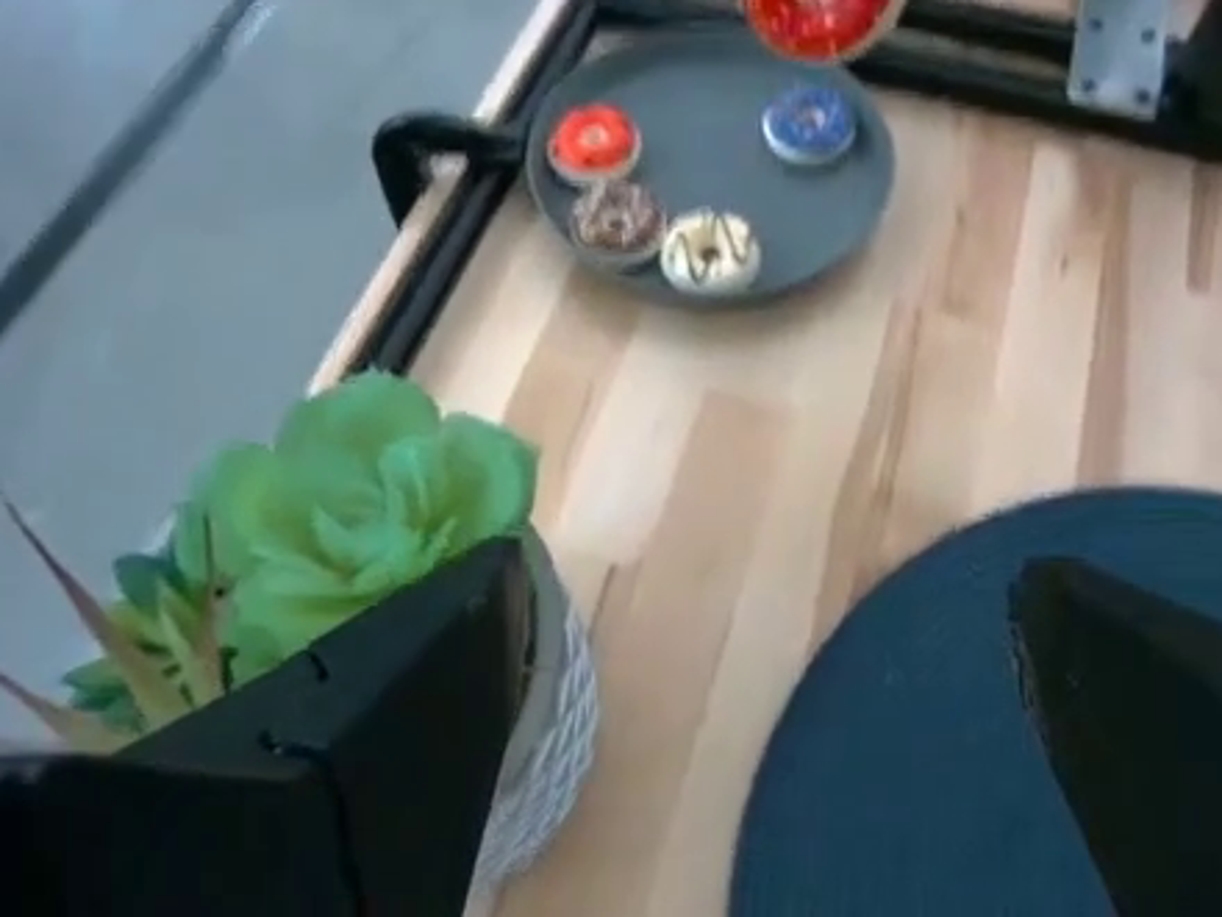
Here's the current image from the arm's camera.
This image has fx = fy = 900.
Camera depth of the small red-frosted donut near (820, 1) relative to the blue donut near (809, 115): closer.
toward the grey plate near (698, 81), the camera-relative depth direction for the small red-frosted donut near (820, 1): farther
